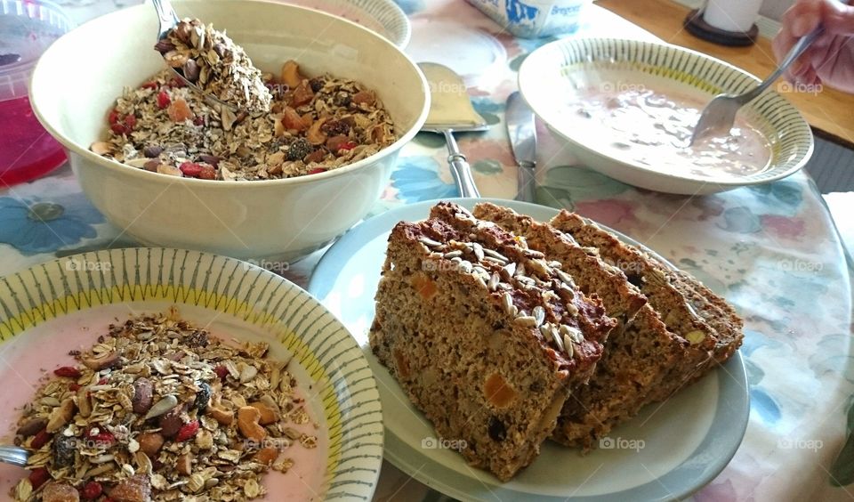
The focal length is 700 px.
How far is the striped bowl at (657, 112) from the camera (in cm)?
56.8
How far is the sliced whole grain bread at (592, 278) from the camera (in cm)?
33.2
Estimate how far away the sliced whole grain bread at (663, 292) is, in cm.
36.2
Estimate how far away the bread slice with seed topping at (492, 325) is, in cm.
31.4
